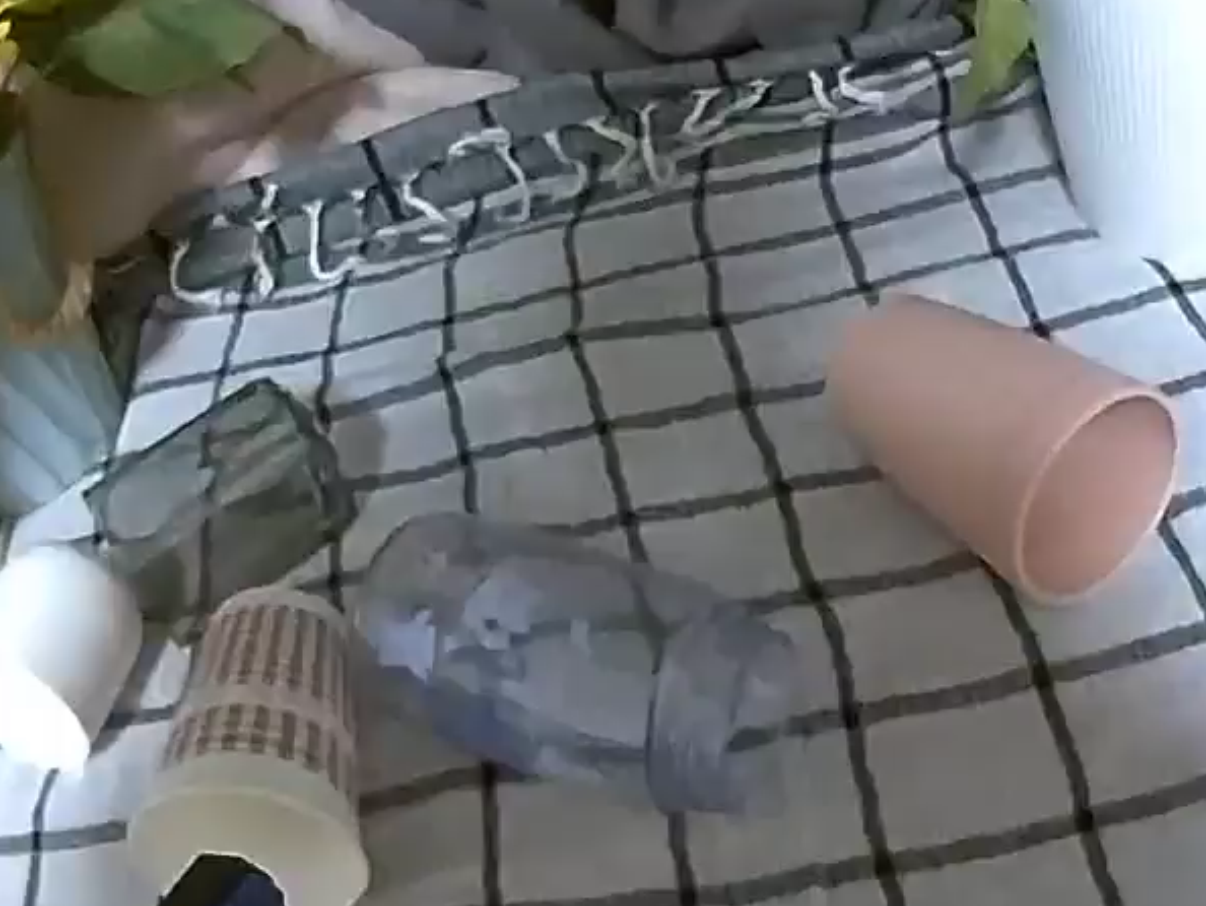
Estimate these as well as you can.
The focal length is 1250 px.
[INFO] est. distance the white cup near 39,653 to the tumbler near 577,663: 21 cm
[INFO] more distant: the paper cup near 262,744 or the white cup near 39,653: The white cup
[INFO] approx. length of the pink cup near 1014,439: 12 cm
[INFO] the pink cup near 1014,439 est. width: 7 cm
